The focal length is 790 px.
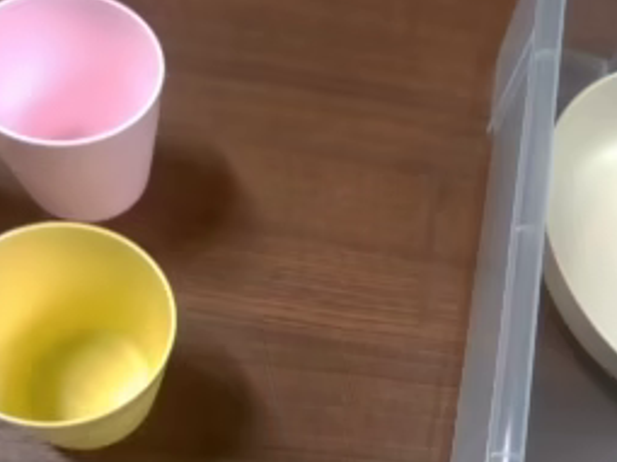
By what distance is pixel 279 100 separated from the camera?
1.446 ft

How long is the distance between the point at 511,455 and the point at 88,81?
9.98 inches

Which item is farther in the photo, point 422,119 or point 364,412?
point 422,119

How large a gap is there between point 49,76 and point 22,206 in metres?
0.065

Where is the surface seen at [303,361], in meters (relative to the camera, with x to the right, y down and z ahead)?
(-0.001, 0.062, 0.371)

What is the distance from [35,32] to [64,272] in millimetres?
105

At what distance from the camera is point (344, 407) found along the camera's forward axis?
14.30 inches

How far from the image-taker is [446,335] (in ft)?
1.268

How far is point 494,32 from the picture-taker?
0.486 meters

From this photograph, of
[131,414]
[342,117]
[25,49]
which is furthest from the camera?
[342,117]

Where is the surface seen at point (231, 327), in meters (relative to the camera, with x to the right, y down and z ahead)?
(-0.035, 0.046, 0.376)

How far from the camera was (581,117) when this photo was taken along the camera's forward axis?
0.405 meters

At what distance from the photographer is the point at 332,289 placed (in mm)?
391

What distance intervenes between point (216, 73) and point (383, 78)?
9.3cm

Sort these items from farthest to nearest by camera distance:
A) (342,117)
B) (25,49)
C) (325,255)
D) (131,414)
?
(342,117) > (325,255) > (25,49) > (131,414)

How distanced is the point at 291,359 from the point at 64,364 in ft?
0.324

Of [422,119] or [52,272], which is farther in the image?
[422,119]

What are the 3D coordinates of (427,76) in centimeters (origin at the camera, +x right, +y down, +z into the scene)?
(7.0, -9.0, 46.3)

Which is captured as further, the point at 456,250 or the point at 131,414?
the point at 456,250

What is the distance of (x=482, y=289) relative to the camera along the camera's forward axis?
14.00 inches

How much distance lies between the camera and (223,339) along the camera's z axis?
372mm

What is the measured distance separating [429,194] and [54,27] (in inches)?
7.68

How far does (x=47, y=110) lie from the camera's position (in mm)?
380
